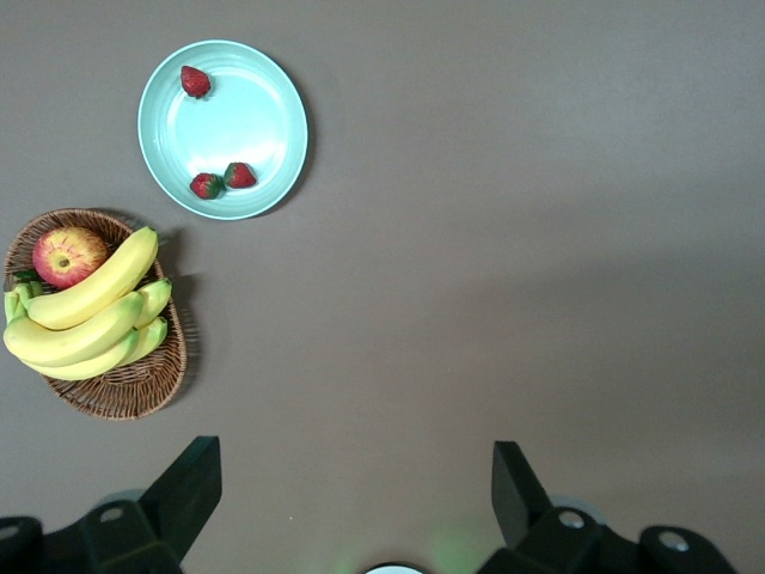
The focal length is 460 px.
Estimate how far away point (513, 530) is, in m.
0.12
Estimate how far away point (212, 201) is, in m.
0.56
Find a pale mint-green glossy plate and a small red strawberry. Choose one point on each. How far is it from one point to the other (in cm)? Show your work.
Pale mint-green glossy plate: at (251, 122), depth ≈ 54.8 cm
Small red strawberry: at (208, 184), depth ≈ 54.3 cm
Gap across the image ≈ 9.0 cm
Depth gap = 54.8 - 54.3 = 0.5 cm
Straight-line distance = √(gap across the image² + depth gap²) = √(9.0² + 0.5²) = 9.0 cm
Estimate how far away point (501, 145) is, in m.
0.55
